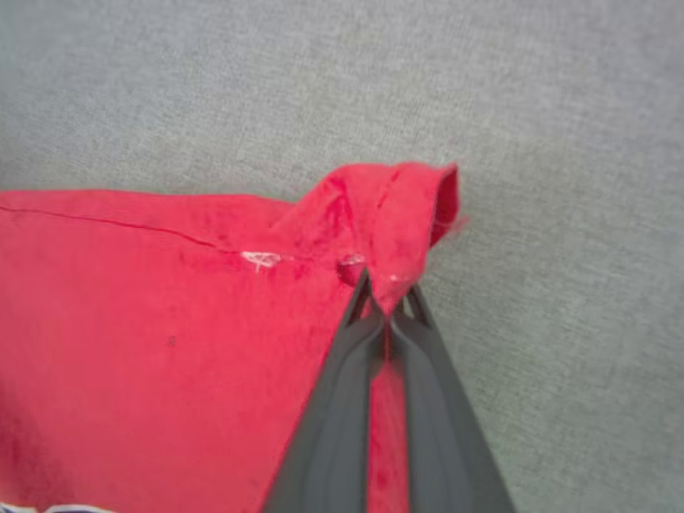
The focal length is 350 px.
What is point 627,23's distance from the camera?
139 mm

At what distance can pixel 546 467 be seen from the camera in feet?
0.423

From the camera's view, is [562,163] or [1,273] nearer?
[562,163]

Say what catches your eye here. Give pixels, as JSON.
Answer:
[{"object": "garment", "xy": [390, 221]}]

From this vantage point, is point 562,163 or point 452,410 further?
point 562,163

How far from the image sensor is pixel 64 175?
0.668ft

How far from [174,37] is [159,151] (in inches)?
2.63

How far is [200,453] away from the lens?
156 mm

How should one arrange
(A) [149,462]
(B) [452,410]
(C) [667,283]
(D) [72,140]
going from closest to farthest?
(B) [452,410] → (C) [667,283] → (A) [149,462] → (D) [72,140]

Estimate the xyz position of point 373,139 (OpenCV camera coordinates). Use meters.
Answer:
(0.015, -0.054, 0.159)

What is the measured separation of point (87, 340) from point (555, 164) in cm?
22.7

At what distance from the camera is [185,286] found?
6.56 inches

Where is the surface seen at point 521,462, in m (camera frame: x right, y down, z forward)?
(0.072, 0.083, 0.131)

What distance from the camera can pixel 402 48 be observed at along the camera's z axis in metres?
0.163

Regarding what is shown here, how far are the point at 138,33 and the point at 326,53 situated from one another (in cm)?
11.6

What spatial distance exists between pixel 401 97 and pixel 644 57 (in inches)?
4.29

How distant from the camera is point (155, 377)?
16.6cm

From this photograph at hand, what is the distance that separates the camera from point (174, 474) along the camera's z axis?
16.0 centimetres
